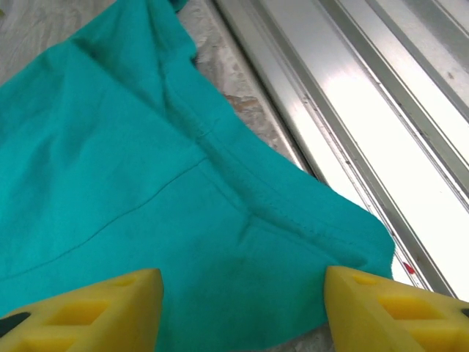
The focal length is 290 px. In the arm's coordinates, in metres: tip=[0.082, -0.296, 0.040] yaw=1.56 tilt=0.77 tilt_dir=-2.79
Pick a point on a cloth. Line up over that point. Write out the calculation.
Cloth: at (133, 170)
Spot straight below the gripper: (257, 279)
Error right in the picture ≈ -0.060 m
Error up in the picture ≈ 0.048 m
Picture right, in the arm's axes = (cos(yaw), sin(yaw)) = (cos(1.56), sin(1.56)) = (0.011, 1.000)
Picture up, in the arm's axes = (-sin(yaw), cos(yaw)) = (-1.000, 0.011)
Move = error right × picture right + error up × picture up = -0.060 × (0.011, 1.000) + 0.048 × (-1.000, 0.011) = (-0.049, -0.059) m
Target = tip + move = (0.082, -0.296) + (-0.049, -0.059) = (0.033, -0.355) m
Length of the move = √((-0.049)² + (-0.059)²) = 0.077 m
Lined up already (within 0.02 m)? 0.077 ≥ 0.02, so no
